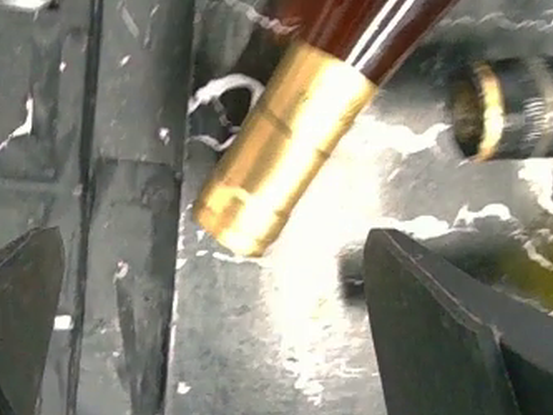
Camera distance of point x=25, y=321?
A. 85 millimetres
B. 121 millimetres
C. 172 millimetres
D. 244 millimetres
B
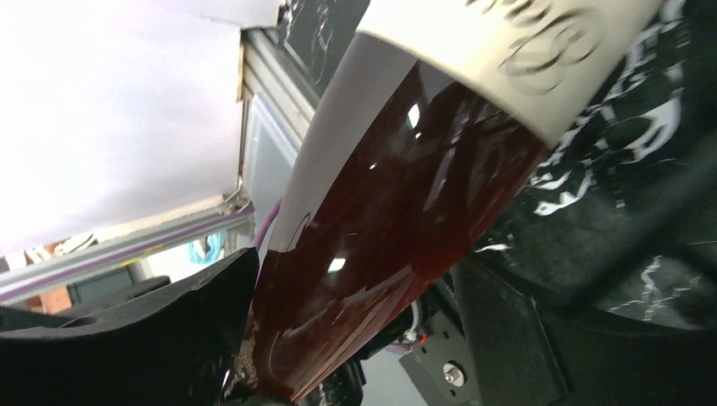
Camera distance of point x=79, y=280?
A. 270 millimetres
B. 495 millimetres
B
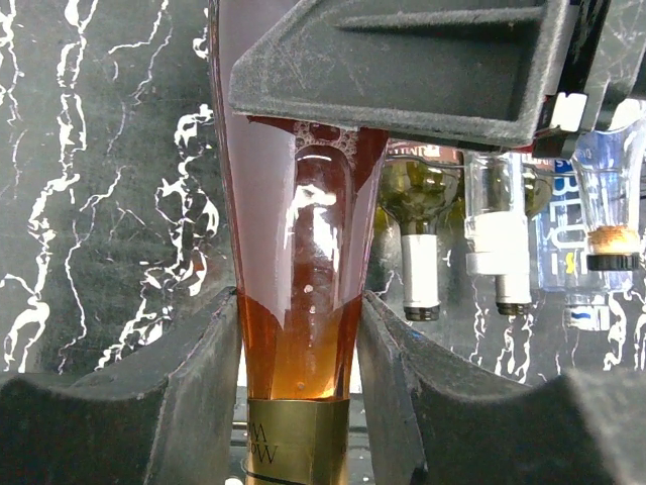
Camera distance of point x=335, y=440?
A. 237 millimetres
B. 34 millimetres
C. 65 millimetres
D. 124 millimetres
D
